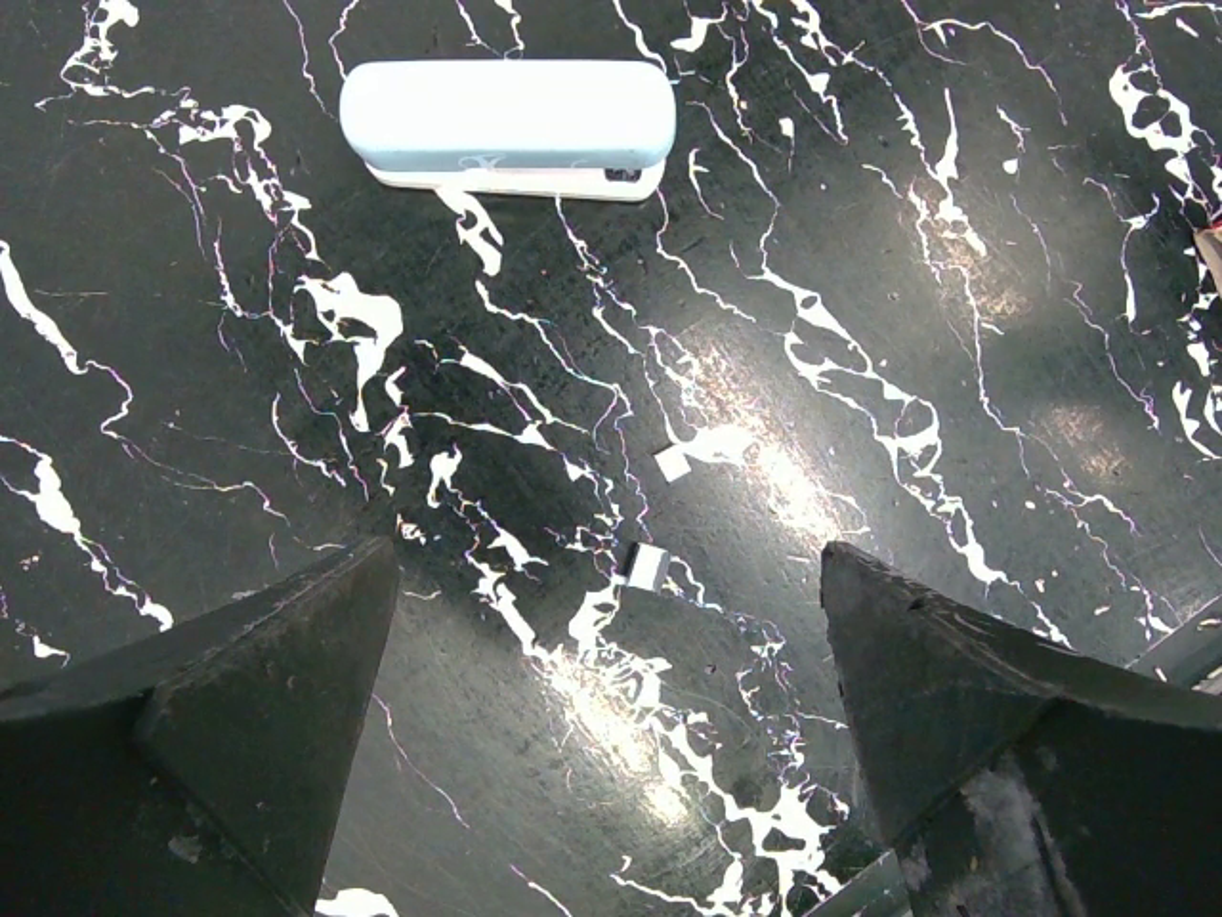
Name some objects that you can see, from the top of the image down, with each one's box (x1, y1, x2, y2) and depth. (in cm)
- light blue stapler: [340, 61, 676, 201], 22.4 cm
- small white cube: [655, 445, 691, 483], 28.1 cm
- small white cube: [626, 543, 670, 592], 28.2 cm

